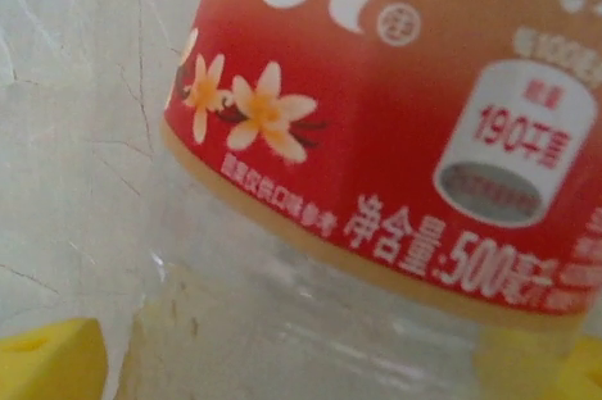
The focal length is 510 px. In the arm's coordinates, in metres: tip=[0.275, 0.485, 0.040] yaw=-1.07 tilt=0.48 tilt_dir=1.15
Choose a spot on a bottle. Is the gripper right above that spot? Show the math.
Bottle: at (417, 16)
Where the gripper would land: (289, 343)
Offset right in the image: about 0.023 m
Offset up in the image: about 0.053 m
Image right, in the arm's axes = (cos(yaw), sin(yaw)) = (cos(-1.07), sin(-1.07)) = (0.480, -0.877)
Image up, in the arm's axes = (-sin(yaw), cos(yaw)) = (0.877, 0.480)
Move = offset right * image right + offset up * image up = 0.023 * (0.480, -0.877) + 0.053 * (0.877, 0.480) = (0.058, 0.005) m
Goal = tip + move = (0.275, 0.485) + (0.058, 0.005) = (0.333, 0.490) m
Distance to move = sqrt(0.058^2 + 0.005^2) = 0.058 m
Lined up (within 0.02 m)? 0.058 >= 0.02, so no
